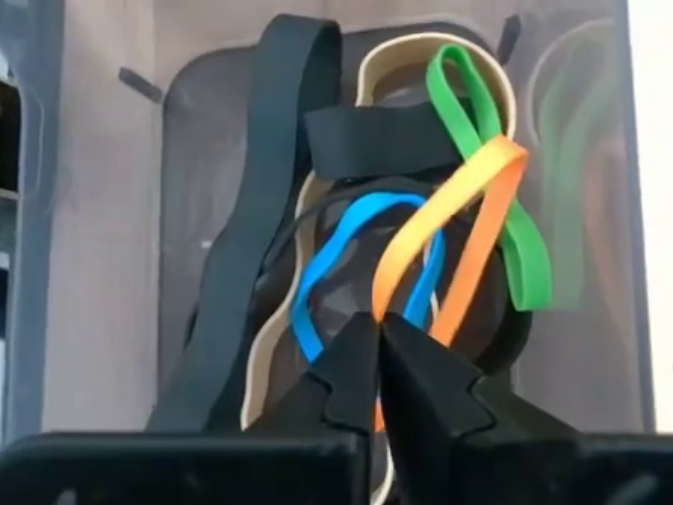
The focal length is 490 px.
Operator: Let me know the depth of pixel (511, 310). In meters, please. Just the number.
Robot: 0.142
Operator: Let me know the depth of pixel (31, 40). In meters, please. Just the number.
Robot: 0.193
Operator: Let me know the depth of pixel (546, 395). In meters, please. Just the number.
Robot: 0.142
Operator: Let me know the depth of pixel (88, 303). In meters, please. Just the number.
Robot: 0.179
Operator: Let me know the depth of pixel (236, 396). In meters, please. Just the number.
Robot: 0.136
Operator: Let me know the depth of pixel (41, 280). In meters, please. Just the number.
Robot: 0.184
